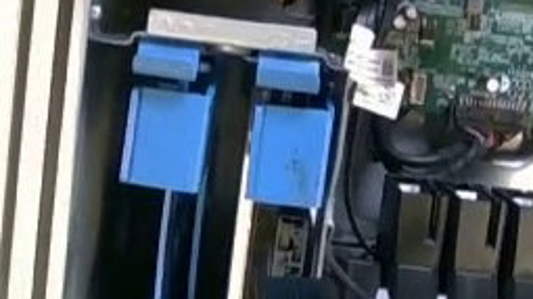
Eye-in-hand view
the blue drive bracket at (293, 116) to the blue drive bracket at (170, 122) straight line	33 millimetres
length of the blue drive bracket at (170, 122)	39 millimetres
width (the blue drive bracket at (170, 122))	22 millimetres
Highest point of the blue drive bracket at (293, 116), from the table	159 millimetres
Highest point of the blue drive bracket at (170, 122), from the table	161 millimetres
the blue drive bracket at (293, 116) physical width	22 millimetres
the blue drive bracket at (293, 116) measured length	40 millimetres
